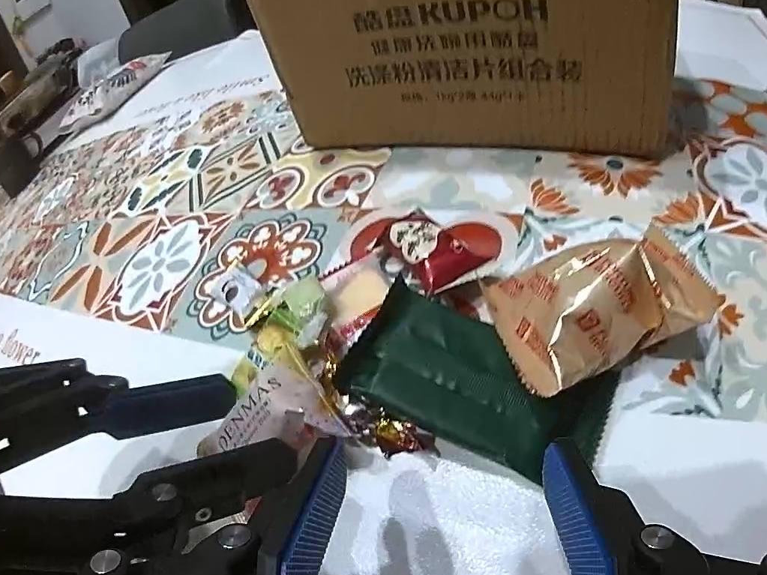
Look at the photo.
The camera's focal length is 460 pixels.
Considering the location of the golden biscuit packet at [594, 324], what displacement along the camera's left/right, up/down and forward/back would the dark green packet at [444, 376] need to reach it?
Answer:
right 4.8 cm, up 1.8 cm, back 1.0 cm
So the gripper opens to 3 cm. Is the golden biscuit packet at [594, 324] too wide for it? Reply YES or NO.
Answer:
YES
